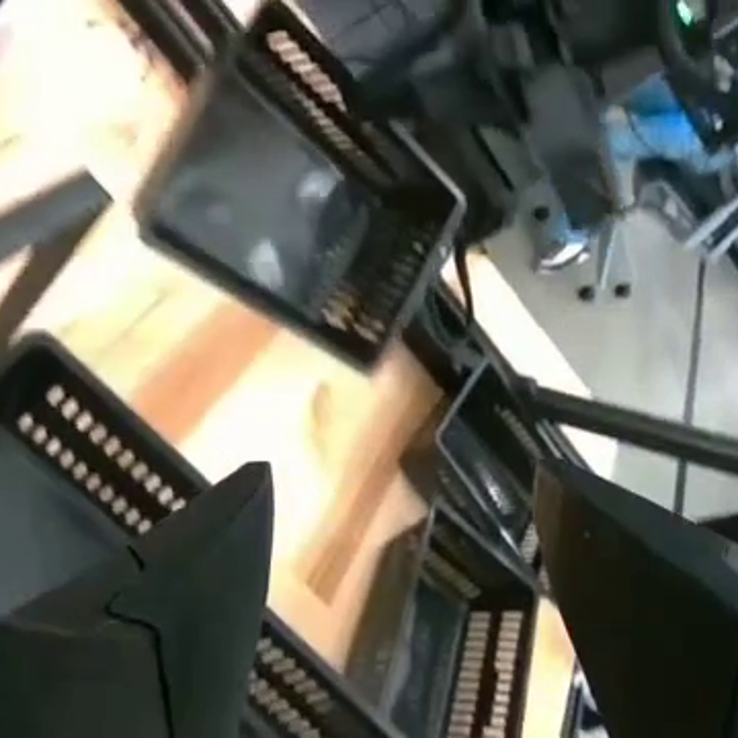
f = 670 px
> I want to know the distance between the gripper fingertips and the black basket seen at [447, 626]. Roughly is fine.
The straight-line distance between the gripper tips and the black basket seen at [447, 626] is 0.39 metres.
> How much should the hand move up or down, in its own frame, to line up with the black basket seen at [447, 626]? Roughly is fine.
The TCP, moving up or down in the gripper's own frame to center on the black basket seen at [447, 626], needs to go 0.27 metres down.
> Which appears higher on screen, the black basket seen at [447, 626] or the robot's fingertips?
The robot's fingertips are higher in the image.
